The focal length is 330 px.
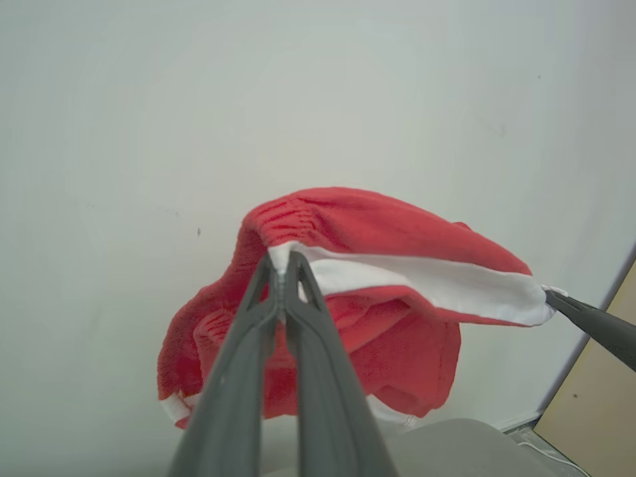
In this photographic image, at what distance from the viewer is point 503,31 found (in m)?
0.452

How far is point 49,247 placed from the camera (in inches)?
9.22

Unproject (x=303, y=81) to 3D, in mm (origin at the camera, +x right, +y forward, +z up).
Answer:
(-14, 305, 151)

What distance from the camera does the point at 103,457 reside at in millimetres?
318

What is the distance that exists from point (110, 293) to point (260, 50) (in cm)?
25.7

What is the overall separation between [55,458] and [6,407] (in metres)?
0.082

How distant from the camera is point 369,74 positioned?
0.341 meters

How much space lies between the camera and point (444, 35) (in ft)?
1.259

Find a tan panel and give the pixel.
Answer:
(615,389)

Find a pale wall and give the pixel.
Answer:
(52,132)

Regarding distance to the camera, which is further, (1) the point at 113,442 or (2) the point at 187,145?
(1) the point at 113,442

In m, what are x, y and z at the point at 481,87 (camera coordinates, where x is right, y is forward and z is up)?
(0.218, 0.450, 0.202)

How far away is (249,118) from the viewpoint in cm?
29.0

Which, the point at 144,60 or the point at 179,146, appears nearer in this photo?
the point at 144,60

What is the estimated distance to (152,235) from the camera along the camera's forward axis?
0.909ft

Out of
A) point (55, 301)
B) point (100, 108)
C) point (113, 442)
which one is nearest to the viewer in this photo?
point (100, 108)

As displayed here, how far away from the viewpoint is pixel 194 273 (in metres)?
0.310

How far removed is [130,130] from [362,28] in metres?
0.246

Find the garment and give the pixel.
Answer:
(383, 232)

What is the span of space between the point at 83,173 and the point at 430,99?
38.4 centimetres
